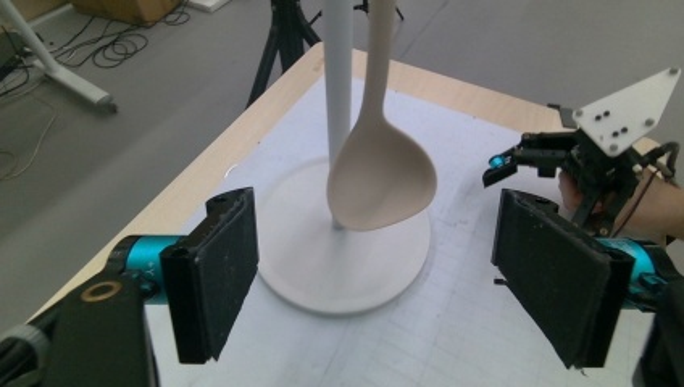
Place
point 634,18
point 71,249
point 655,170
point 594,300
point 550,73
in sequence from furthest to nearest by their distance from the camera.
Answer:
point 634,18 > point 550,73 > point 71,249 > point 655,170 > point 594,300

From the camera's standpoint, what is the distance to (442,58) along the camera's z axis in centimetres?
174.2

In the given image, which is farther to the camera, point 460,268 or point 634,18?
point 634,18

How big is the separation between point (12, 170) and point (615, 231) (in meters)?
1.76

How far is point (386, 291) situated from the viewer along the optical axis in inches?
14.09

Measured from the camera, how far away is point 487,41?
1.84 metres

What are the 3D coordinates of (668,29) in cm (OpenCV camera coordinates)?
(179.0, -89.9, 191.4)

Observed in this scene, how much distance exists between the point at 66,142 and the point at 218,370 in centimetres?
145.4

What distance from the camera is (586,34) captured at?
1888mm

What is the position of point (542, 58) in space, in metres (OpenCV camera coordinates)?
(1.014, -0.682, 1.757)

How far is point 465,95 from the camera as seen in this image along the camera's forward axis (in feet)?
1.91

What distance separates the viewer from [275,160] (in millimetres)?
475

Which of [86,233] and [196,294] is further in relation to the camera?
[86,233]

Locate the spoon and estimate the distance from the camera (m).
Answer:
(383,181), 0.231 m

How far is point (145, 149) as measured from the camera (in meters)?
1.34

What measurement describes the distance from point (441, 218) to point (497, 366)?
0.545ft

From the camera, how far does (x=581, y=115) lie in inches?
12.63

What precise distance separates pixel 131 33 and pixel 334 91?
80.64 inches
